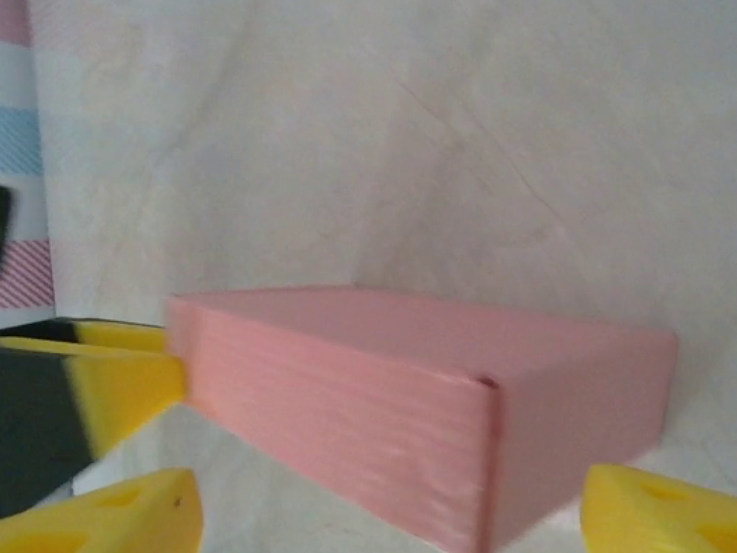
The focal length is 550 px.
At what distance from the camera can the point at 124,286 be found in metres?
0.517

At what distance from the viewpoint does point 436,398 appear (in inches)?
4.40

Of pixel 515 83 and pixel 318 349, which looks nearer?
pixel 318 349

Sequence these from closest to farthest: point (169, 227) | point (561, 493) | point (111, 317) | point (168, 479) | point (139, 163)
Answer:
point (168, 479) → point (561, 493) → point (169, 227) → point (139, 163) → point (111, 317)

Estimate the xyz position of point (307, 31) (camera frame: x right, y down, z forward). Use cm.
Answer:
(-3.3, -13.3, 30.3)

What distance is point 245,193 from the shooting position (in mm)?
356

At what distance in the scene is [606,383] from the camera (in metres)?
0.138

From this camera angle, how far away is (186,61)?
406 millimetres

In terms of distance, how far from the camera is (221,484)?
0.399 m

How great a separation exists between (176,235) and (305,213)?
0.544 feet

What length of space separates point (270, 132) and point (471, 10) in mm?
149

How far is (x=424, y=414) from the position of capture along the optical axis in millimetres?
114

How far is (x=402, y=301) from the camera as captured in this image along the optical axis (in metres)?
0.228

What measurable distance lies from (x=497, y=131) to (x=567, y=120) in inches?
1.17

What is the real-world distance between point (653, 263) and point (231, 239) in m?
0.268

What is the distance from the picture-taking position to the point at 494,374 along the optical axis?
0.352 feet

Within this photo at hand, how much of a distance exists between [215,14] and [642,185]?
0.308 m

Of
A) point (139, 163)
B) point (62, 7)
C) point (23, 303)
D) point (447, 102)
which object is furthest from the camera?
point (23, 303)

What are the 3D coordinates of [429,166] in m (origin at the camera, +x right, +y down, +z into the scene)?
(0.027, -0.048, 0.245)

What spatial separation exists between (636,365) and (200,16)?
0.368 meters

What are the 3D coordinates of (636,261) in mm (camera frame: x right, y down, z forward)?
(90, -5, 183)

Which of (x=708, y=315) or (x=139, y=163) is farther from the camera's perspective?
(x=139, y=163)
